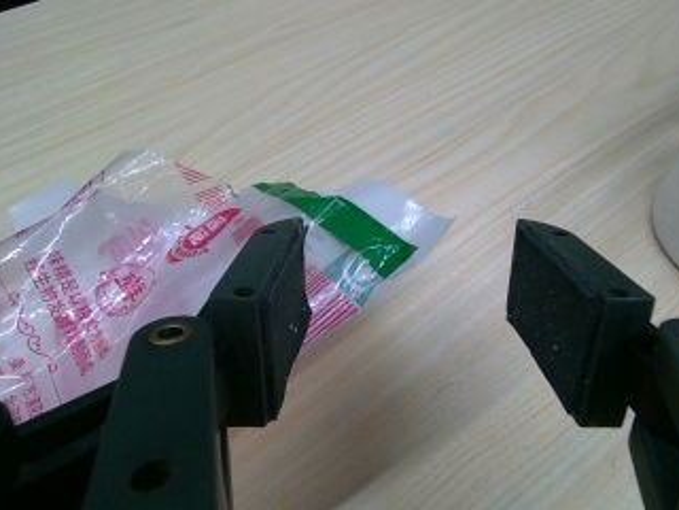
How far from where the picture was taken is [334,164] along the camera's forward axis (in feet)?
0.74

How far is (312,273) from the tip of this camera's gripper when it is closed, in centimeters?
3.2

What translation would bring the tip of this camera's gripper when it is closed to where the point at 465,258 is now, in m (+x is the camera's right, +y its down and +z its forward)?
(0.032, -0.001, 0.072)

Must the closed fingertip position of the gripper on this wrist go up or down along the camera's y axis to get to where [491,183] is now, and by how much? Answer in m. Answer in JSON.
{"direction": "up", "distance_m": 0.034}

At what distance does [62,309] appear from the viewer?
0.15 meters

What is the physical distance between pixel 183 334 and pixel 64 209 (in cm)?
11.2

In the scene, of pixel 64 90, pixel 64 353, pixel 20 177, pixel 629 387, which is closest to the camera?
pixel 629 387

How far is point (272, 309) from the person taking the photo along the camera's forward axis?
0.257ft

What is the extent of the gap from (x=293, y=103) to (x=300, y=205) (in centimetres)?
13.4

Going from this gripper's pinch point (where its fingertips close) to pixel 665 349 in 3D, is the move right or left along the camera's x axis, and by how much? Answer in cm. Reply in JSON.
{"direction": "right", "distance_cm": 3.0}

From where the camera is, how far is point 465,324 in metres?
0.17

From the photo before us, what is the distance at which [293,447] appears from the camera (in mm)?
148

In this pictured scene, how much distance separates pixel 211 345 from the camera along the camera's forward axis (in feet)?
0.23

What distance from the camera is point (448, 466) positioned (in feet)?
0.45

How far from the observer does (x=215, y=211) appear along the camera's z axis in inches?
6.54

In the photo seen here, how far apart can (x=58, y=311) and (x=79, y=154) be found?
13.4cm

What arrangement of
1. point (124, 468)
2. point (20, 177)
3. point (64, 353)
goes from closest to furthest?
point (124, 468), point (64, 353), point (20, 177)

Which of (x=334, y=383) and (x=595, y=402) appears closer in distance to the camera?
(x=595, y=402)

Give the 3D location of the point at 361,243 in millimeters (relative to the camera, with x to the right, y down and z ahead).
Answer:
(6, -3, 127)

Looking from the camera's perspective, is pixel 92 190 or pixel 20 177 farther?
pixel 20 177

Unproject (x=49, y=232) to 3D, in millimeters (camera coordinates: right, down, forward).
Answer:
(-93, -7, 157)

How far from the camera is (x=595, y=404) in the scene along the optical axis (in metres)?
0.08

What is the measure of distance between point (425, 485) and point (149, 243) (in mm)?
119

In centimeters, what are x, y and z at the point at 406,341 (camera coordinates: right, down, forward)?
(2.4, 3.1, 16.4)

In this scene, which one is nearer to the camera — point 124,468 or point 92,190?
point 124,468

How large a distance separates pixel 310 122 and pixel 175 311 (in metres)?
0.15

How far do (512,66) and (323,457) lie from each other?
0.23 meters
